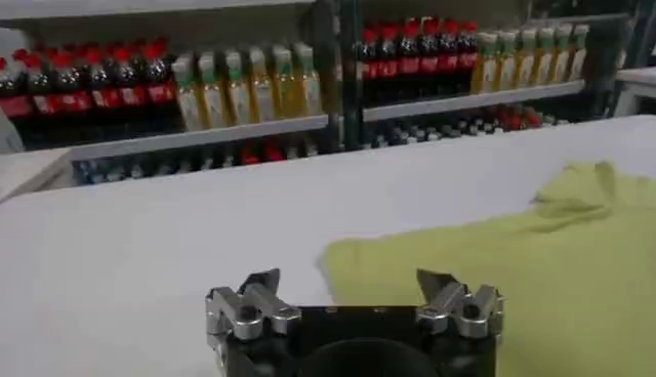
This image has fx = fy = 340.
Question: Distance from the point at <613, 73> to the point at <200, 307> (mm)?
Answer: 1475 mm

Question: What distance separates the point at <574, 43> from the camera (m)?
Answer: 1.190 m

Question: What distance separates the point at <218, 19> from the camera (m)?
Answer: 1.141 m

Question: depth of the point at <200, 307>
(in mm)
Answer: 291 mm

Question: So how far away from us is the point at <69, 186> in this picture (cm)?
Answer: 73.3 cm

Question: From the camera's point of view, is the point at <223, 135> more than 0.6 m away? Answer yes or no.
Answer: yes

